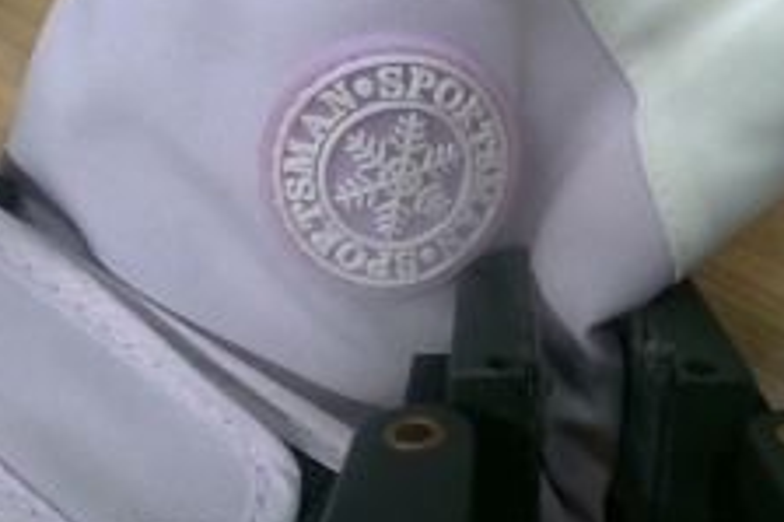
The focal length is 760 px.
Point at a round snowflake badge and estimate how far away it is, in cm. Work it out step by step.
Position in the image: (393, 169)
Endpoints: (275, 190), (509, 147)
Size in pixels = sqrt((509 - 275)^2 + (190 - 147)^2) = 238 px
True size: about 2.7 cm
Depth = focal length * true size / size in pixels = 760 * 2.7 / 238 = 8.6 cm
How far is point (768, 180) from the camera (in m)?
0.088
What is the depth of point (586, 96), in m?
0.089
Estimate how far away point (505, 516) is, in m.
0.077
